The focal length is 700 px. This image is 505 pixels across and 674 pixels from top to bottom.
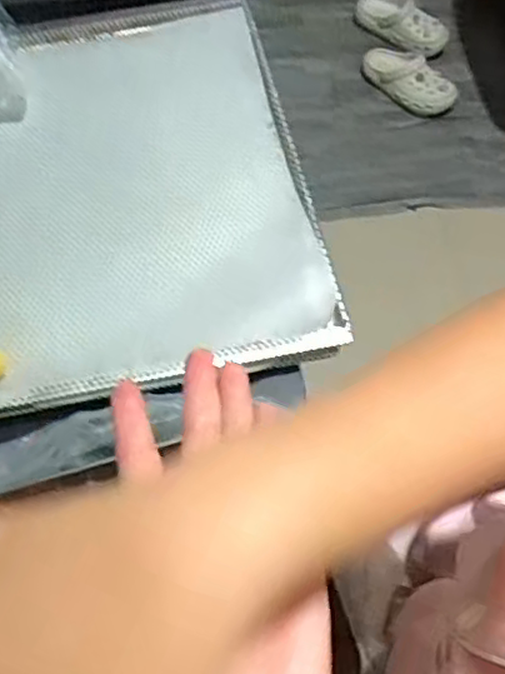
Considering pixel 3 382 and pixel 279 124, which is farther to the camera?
pixel 279 124

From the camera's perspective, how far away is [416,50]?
1.852 meters

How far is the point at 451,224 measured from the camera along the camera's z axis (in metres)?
1.652

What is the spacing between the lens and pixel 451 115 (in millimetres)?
1760

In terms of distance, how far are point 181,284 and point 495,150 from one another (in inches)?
54.37

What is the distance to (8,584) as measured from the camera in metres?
0.204

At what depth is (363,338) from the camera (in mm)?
1654

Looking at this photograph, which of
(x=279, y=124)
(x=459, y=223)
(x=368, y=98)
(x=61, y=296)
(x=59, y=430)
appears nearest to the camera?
(x=59, y=430)

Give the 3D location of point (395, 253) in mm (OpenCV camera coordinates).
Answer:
(336, -196, 1671)

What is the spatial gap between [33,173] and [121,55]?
0.510 feet

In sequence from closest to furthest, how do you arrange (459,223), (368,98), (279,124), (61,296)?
(61,296), (279,124), (459,223), (368,98)

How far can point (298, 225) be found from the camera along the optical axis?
58.0 centimetres

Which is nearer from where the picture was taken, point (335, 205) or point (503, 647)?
point (503, 647)

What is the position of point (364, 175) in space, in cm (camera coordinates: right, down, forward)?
(26.9, -38.8, 172.0)

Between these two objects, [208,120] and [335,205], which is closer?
[208,120]

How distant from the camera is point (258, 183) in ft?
2.048

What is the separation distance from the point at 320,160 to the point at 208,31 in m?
1.058

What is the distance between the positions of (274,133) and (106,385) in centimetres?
28.5

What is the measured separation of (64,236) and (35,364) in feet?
0.429

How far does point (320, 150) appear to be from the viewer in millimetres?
1758

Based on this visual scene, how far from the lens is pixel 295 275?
544 mm

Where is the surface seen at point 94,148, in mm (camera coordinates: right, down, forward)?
(-148, -176, 656)

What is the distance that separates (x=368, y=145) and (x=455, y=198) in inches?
10.32
